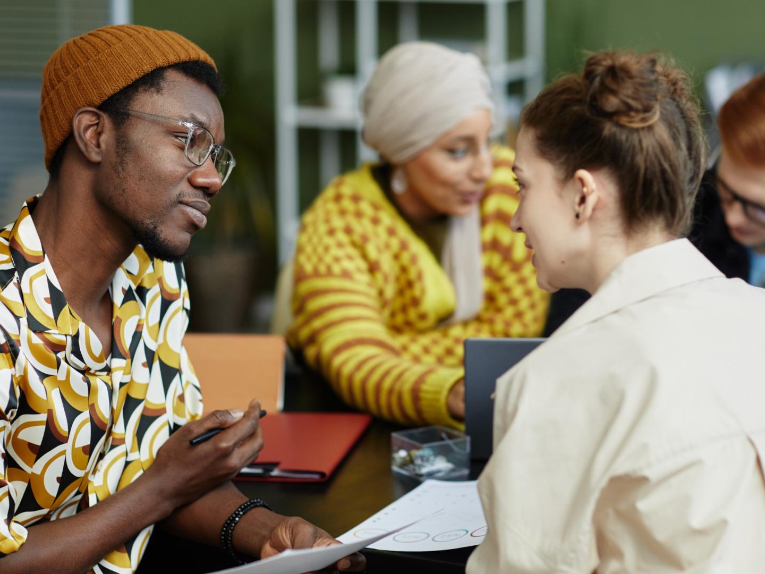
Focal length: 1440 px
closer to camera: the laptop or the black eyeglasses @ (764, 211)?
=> the laptop
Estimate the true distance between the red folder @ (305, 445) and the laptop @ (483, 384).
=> 0.8 feet
